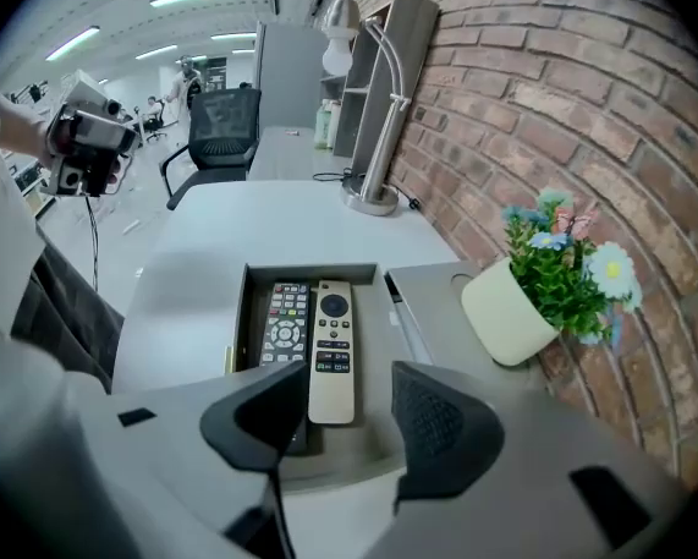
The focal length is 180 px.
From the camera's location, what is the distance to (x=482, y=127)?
25.6 centimetres

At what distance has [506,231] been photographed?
0.610ft

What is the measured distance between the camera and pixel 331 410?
15.2cm

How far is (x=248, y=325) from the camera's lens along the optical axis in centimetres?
19.9

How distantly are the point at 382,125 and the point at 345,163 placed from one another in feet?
0.812

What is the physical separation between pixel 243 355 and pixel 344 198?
38.1cm

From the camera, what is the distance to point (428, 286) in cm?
23.8

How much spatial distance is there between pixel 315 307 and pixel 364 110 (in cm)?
54.1

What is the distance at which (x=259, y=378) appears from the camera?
0.223 feet

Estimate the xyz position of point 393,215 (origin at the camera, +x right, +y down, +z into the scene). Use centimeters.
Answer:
(10.7, -15.4, 43.0)

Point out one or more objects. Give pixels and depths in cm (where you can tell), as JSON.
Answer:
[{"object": "dark remote", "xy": [282, 325], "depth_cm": 19.3}, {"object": "plant", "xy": [558, 268]}, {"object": "table", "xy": [197, 244], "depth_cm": 26.1}, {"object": "light remote", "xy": [333, 355], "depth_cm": 18.3}, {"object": "container", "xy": [309, 269], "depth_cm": 23.6}]

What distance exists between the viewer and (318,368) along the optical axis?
0.171m

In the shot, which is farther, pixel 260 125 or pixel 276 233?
pixel 260 125

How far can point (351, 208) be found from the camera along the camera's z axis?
1.351 ft

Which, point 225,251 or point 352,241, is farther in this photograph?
point 352,241

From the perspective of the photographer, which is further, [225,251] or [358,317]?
[225,251]

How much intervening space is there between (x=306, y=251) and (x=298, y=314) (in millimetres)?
128

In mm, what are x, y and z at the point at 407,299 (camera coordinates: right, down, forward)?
(71, 24, 219)
